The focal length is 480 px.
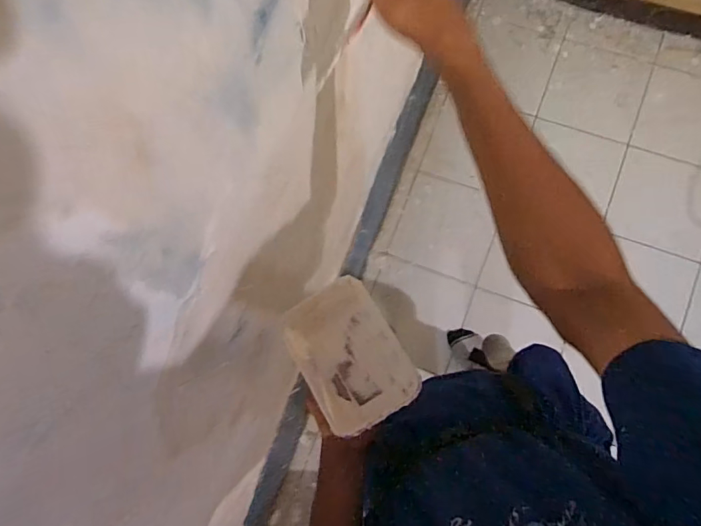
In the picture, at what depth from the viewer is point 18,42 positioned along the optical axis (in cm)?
19.8

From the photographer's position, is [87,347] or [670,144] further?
[670,144]

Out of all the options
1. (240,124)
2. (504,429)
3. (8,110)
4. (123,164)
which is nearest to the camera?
(8,110)

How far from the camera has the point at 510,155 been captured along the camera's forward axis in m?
0.386

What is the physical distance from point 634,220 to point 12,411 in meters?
1.724

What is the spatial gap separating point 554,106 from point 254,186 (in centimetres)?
148.5

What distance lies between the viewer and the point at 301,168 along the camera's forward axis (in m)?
0.603

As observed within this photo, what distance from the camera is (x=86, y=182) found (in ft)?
0.850

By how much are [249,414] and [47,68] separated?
0.688 m

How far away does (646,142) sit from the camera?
1530 mm

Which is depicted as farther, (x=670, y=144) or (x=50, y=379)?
(x=670, y=144)

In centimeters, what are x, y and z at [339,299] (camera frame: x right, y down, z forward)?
(-1.4, 4.7, 61.7)

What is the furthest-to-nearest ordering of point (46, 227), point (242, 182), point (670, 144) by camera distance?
point (670, 144) → point (242, 182) → point (46, 227)

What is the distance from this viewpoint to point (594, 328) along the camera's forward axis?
38.2cm

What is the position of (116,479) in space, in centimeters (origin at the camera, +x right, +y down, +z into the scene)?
(-20.5, 18.9, 42.1)

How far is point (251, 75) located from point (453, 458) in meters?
0.480

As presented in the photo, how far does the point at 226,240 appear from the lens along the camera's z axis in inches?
18.34

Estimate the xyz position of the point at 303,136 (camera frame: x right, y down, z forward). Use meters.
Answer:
(-0.055, -0.149, 0.567)

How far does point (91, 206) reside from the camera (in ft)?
0.888

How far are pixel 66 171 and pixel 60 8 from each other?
2.95 inches

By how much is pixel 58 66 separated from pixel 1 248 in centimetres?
8.8

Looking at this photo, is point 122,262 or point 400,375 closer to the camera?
point 122,262

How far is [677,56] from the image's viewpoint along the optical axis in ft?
4.958
